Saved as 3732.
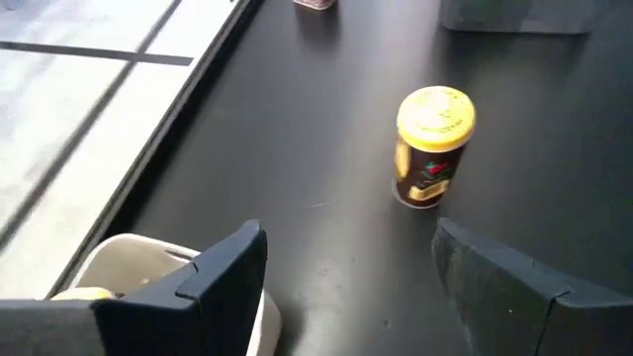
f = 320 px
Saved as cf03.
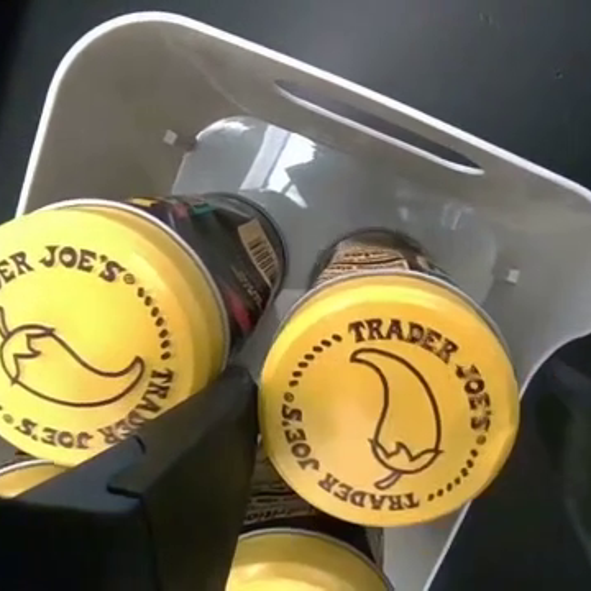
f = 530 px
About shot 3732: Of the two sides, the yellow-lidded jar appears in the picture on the right.
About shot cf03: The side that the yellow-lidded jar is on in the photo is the right.
